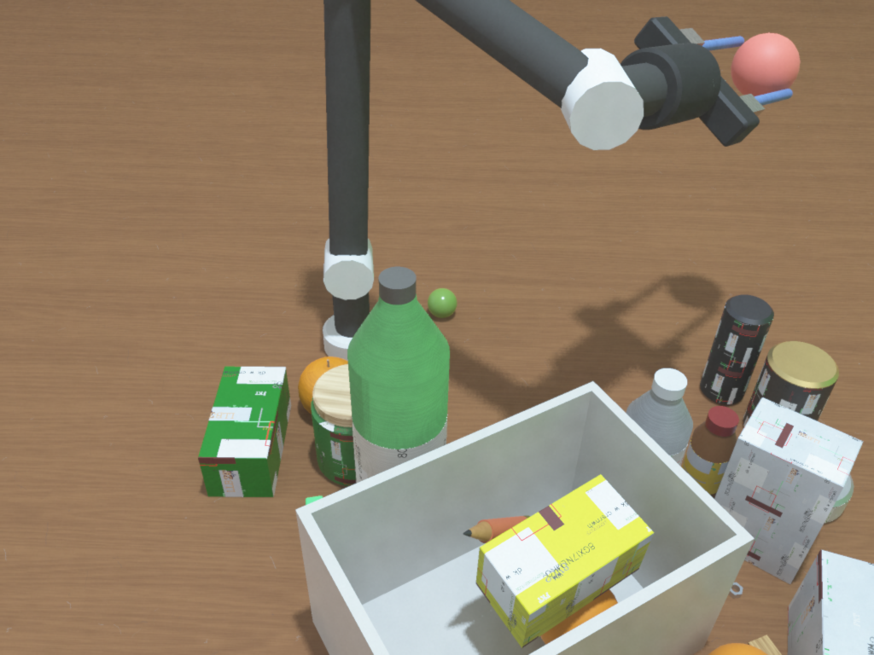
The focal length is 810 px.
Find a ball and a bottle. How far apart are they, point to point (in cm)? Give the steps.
Ball: pixel (765, 65), depth ≈ 81.4 cm
Bottle: pixel (712, 449), depth ≈ 81.4 cm
Offset across the image ≈ 39.0 cm
Depth offset = 81.4 - 81.4 = 0.0 cm
Distance = √(offset across the image² + depth offset²) = √(39.0² + 0.0²) = 39.0 cm
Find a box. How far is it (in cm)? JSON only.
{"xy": [784, 484], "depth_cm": 72.9}
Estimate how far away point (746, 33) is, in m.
1.907
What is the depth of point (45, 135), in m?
1.463
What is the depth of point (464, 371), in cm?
101.3
